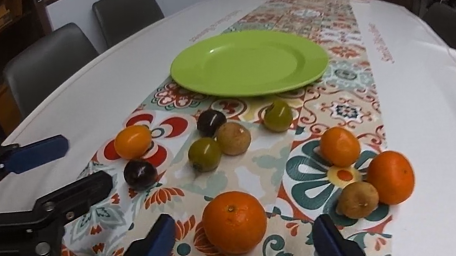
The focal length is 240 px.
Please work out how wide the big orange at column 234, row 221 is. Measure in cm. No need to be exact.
Just about 4 cm.

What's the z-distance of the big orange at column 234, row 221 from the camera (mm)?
129 mm or so.

